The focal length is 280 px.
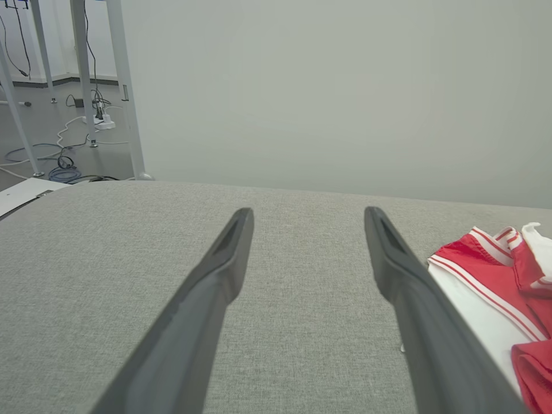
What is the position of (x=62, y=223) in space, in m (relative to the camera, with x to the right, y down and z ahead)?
(-0.261, 0.021, 0.358)

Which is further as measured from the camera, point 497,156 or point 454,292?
point 497,156

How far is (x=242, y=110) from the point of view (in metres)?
0.634

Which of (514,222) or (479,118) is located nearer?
(514,222)

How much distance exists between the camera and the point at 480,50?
529 millimetres

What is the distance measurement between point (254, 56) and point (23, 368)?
57.8 cm

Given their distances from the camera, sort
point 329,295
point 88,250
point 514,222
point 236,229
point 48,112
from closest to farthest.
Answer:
point 236,229
point 329,295
point 88,250
point 514,222
point 48,112

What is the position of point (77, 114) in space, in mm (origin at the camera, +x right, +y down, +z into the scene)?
(-1346, -630, 1951)

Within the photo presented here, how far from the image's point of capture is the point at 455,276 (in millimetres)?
295

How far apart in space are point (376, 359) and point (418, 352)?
191 mm

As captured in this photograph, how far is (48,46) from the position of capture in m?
2.450

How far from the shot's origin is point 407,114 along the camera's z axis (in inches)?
23.94

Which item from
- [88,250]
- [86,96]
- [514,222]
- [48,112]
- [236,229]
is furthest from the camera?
[48,112]

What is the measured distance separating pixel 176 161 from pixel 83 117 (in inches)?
62.44

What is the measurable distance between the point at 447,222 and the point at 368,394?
0.302 meters

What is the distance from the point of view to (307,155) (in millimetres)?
678

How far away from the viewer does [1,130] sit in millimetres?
1609

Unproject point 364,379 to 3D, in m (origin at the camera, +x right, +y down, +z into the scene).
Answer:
(0.067, 0.131, 0.210)

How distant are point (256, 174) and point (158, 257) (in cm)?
43.8

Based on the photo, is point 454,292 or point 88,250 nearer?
point 454,292

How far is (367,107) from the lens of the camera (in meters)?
0.608

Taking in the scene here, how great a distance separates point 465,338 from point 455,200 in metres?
0.799

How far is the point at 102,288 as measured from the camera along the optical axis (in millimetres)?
269
